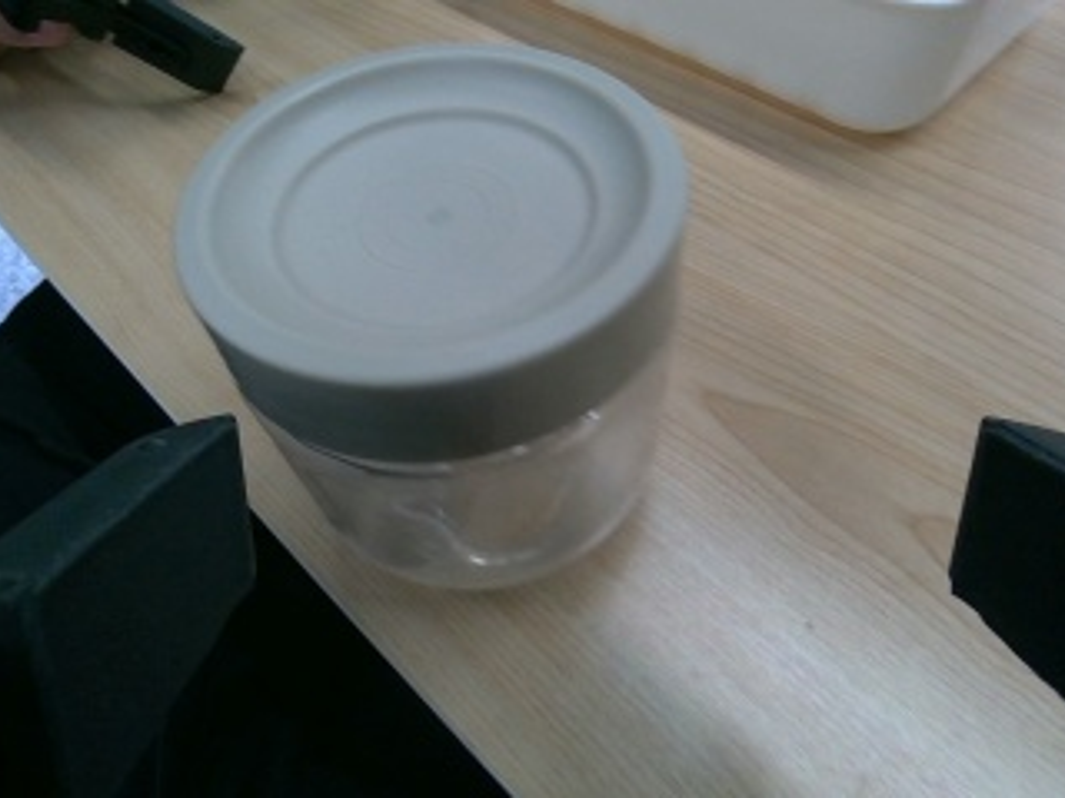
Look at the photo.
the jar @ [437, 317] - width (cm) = 7.1
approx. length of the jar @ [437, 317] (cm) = 9.9
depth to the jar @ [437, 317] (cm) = 10.4
